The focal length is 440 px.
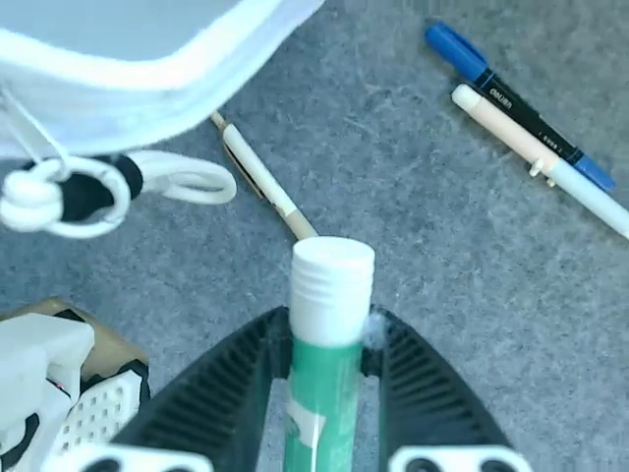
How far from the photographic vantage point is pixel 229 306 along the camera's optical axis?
27.6cm

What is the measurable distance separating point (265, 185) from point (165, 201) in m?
0.07

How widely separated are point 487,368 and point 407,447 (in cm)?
21.3

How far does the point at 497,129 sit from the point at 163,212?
0.20 m

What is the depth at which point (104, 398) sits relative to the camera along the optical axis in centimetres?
25.0

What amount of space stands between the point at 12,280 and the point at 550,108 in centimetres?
34.7

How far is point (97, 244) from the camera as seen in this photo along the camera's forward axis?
0.912 ft

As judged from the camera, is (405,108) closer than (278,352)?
No

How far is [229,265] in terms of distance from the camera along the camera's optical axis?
27.5 cm

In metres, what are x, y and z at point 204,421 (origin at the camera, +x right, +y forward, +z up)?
(-0.024, 0.086, -0.036)

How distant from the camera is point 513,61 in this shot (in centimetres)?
25.9

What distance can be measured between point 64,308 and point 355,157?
20.1 centimetres

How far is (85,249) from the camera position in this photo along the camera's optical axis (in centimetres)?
27.8

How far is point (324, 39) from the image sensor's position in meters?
0.26

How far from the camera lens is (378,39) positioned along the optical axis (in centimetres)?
26.3

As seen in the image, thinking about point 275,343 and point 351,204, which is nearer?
point 275,343

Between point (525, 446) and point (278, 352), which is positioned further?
point (525, 446)

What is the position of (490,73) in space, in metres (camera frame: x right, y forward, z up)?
(0.093, 0.252, 0.093)

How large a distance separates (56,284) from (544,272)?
301mm

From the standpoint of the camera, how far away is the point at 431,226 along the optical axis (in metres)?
0.27

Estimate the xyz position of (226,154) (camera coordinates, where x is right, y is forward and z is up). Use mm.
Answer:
(-61, 271, 50)
